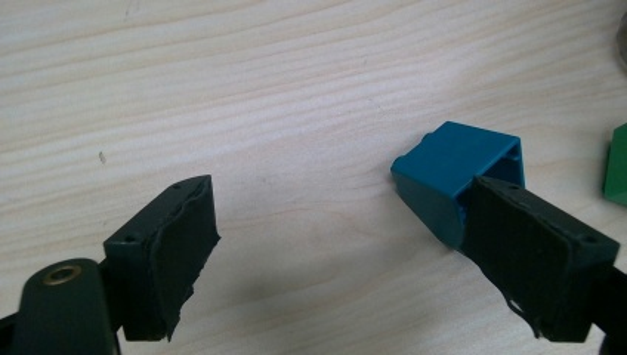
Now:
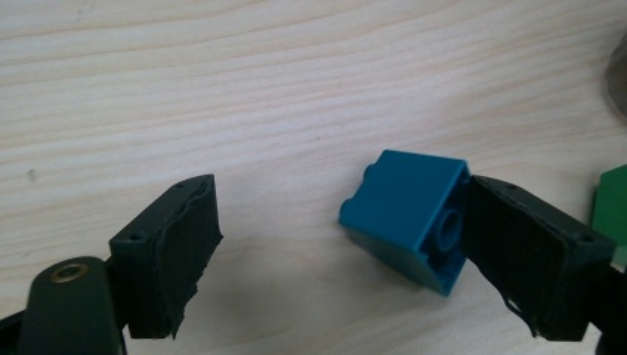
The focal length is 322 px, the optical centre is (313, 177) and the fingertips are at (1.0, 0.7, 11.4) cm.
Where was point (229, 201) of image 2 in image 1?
[274, 171]
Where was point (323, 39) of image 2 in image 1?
[347, 22]
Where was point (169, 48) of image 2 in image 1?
[207, 39]
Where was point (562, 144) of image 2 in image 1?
[576, 105]
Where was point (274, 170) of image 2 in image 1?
[312, 142]
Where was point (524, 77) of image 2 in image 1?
[537, 46]
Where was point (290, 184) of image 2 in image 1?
[328, 153]
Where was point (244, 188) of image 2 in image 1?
[287, 158]
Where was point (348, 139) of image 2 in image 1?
[376, 111]
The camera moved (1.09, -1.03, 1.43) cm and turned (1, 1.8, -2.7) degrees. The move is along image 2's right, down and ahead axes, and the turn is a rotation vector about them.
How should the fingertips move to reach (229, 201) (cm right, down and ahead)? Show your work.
In image 1: (274, 171)
Lens distortion: small
With the camera's turn undone = (274, 171) rotated by (-1, -1.8, 2.7) degrees = (264, 175)
Shift in x = 264 - 229 = 35 px
Pixels from centre = 264 - 313 = -49 px
Depth = (focal length · move right - pixels from centre · move ahead) / shift = (322 · 1.09 - (-49) · 1.43) / 35 = (350.98 - (-70.07)) / 35 = 421.05 / 35 = 12.0 cm
Right of the camera = (x - centre x) · depth / focal length = (229 - 313) · 12.0 / 322 = -3.1 cm
Down from the camera = (y - centre y) · depth / focal length = (201 - 177) · 12.0 / 322 = 0.9 cm
Offset = (right, down, depth) - fingertips = (-3.1, 0.9, 12.0) - (1.0, 0.7, 11.4) = (-4.1, 0.2, 0.6) cm
Would the fingertips close on that exact spot? maybe
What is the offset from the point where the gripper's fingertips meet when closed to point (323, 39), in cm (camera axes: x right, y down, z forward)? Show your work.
In image 1: (347, 22)
Lens distortion: small
With the camera's turn undone = (347, 22) rotated by (-1, -1.8, 2.7) degrees = (344, 31)
Shift in x = 344 - 323 = 21 px
Pixels from centre = 344 - 313 = 31 px
Depth = (focal length · move right - pixels from centre · move ahead) / shift = (322 · 1.09 - 31 · 1.43) / 21 = (350.98 - 44.33) / 21 = 306.65 / 21 = 14.6 cm
Right of the camera = (x - centre x) · depth / focal length = (323 - 313) · 14.6 / 322 = 0.5 cm
Down from the camera = (y - centre y) · depth / focal length = (39 - 177) · 14.6 / 322 = -6.3 cm
Offset = (right, down, depth) - fingertips = (0.5, -6.3, 14.6) - (1.0, 0.7, 11.4) = (-0.5, -7.0, 3.2) cm
Would the fingertips close on that exact spot? no
